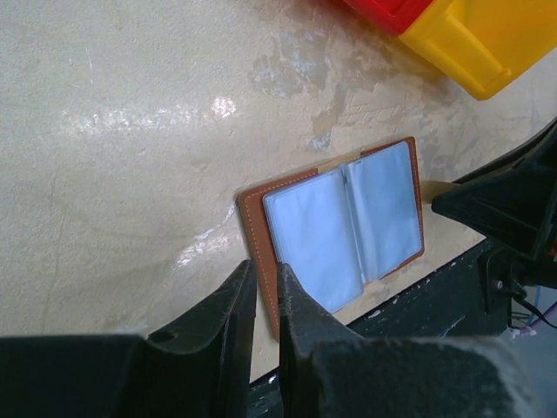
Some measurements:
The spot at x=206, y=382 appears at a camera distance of 51 mm.
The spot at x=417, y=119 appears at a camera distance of 281 mm.
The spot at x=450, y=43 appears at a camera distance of 229 mm.
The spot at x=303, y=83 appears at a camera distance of 214 mm.
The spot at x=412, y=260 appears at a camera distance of 284 mm.
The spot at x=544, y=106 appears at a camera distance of 419 mm.
